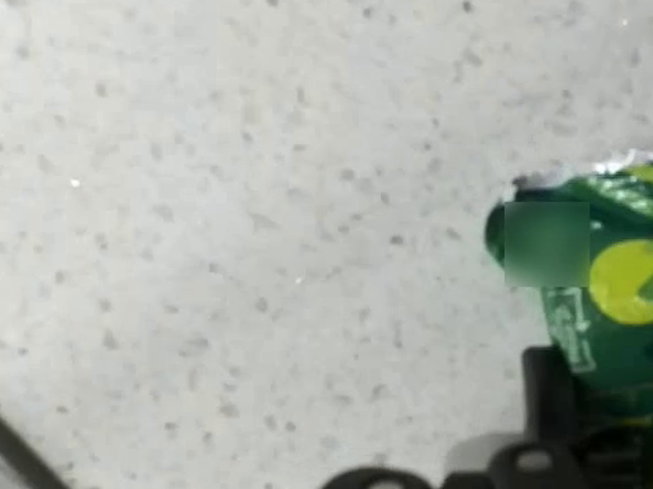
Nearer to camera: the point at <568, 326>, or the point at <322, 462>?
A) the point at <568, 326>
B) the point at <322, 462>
A)
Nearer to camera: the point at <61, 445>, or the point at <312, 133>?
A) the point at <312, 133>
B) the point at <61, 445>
A)
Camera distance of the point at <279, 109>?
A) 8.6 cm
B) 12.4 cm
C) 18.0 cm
C)
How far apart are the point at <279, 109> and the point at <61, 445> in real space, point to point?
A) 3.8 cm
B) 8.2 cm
B)
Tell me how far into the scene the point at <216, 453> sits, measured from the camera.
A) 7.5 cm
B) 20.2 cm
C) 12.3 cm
B)
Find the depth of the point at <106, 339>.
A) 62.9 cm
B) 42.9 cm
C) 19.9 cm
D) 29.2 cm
C)
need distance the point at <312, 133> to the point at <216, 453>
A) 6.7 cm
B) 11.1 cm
A)
